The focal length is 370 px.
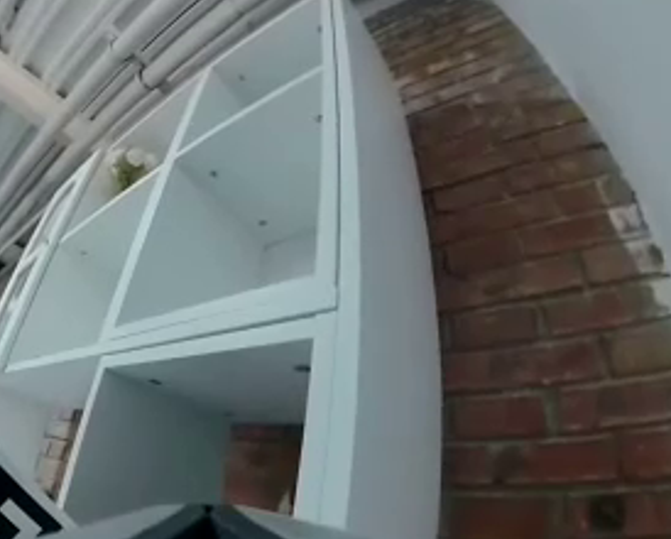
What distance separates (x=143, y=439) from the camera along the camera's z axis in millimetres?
354

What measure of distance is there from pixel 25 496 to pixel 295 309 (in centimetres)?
20.3

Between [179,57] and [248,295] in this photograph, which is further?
[179,57]

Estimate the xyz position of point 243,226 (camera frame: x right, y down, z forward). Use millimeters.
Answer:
(-162, -80, 657)

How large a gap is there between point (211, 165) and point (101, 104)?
56.40 inches

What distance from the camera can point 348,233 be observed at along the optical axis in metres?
0.276

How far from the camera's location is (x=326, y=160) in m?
0.337

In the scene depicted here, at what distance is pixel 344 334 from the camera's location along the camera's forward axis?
23.2 cm

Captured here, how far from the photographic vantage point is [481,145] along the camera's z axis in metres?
0.705

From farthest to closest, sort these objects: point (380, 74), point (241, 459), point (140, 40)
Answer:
point (140, 40) > point (380, 74) > point (241, 459)

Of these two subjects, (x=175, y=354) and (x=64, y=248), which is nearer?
(x=175, y=354)

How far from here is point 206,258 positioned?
544 millimetres

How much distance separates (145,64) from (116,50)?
151mm

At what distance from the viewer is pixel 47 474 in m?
0.721

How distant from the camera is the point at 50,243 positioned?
2.269 feet

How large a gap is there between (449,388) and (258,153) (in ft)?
1.396

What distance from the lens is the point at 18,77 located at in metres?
1.419

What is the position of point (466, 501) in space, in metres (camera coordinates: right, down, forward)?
(0.171, 0.266, 0.406)

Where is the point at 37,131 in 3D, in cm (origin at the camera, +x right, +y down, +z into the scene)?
(-182.8, -97.8, 182.1)

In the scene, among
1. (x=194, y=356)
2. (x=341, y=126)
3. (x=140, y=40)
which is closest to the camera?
(x=194, y=356)

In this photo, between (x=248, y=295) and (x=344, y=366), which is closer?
(x=344, y=366)

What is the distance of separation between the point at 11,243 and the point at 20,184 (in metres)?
0.792

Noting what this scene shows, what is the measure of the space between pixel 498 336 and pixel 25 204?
259.3 cm
